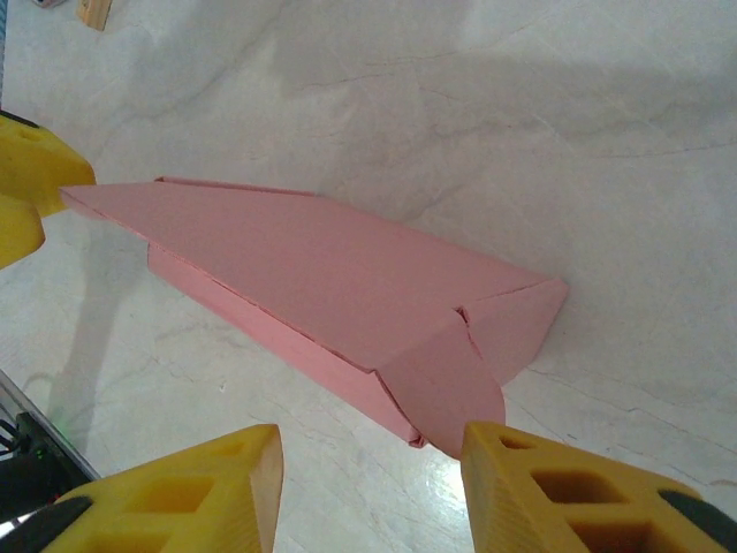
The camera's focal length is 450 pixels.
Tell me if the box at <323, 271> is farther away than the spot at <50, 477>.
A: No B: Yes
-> A: No
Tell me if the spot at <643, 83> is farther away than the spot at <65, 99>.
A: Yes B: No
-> B: No
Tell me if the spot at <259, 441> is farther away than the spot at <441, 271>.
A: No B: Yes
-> A: No
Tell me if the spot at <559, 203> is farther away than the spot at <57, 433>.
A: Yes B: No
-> B: No
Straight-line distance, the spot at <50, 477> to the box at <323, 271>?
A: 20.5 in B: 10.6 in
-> A: 20.5 in
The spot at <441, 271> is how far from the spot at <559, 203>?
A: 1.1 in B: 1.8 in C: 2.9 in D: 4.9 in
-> C: 2.9 in
